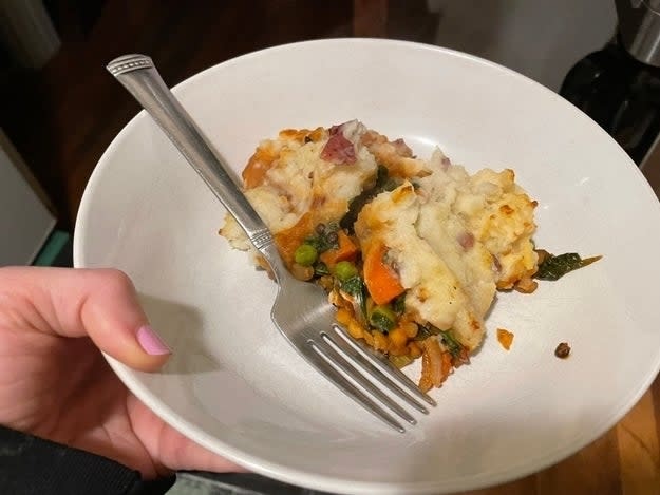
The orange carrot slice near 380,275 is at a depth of 15 inches.
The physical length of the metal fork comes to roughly 7 inches.
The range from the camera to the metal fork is 16 inches.
